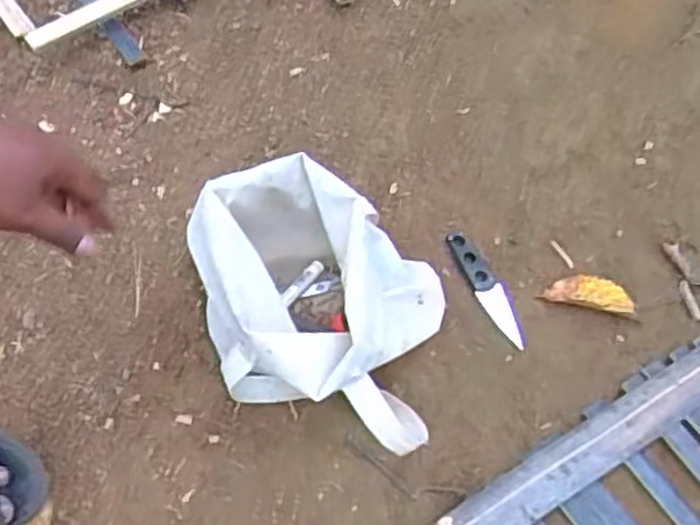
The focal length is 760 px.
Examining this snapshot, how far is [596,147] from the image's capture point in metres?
0.99

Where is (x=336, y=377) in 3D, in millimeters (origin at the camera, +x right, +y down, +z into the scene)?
(-12, 104, 692)

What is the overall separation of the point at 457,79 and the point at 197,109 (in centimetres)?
34.7

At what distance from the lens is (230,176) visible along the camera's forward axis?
742 mm

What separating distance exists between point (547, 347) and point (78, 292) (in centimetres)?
52.8

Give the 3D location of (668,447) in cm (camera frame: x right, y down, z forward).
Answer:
(32.2, 18.8, 79.8)

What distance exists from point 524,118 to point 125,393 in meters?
0.60

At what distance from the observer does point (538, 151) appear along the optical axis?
38.59 inches

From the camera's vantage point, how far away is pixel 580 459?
0.77 meters

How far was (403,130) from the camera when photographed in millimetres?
981

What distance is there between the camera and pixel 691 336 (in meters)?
0.88

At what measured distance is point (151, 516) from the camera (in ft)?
2.45

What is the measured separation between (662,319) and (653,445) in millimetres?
156

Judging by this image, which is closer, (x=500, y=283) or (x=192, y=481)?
(x=192, y=481)

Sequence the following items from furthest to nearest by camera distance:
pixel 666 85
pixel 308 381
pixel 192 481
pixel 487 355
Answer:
pixel 666 85 > pixel 487 355 > pixel 192 481 > pixel 308 381

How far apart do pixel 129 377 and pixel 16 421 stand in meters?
0.12

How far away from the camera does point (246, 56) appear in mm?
1011

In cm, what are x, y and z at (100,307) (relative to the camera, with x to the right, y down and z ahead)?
(-28.0, 5.1, 83.6)

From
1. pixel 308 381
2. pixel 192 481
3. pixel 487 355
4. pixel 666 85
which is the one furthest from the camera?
pixel 666 85

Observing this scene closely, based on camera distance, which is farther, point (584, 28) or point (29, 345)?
point (584, 28)

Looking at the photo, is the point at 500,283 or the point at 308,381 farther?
the point at 500,283

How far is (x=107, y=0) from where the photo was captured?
3.196 feet

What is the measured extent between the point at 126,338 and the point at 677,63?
0.82m
